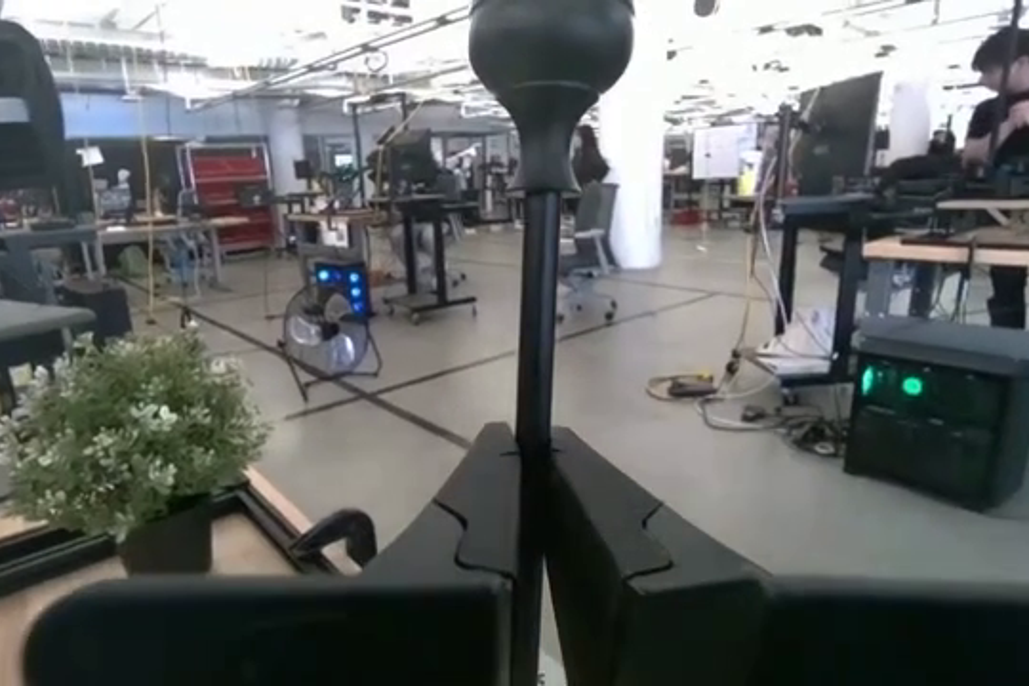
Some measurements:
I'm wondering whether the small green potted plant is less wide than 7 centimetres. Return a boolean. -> False
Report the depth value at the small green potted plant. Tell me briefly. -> Maybe 43.2 centimetres.
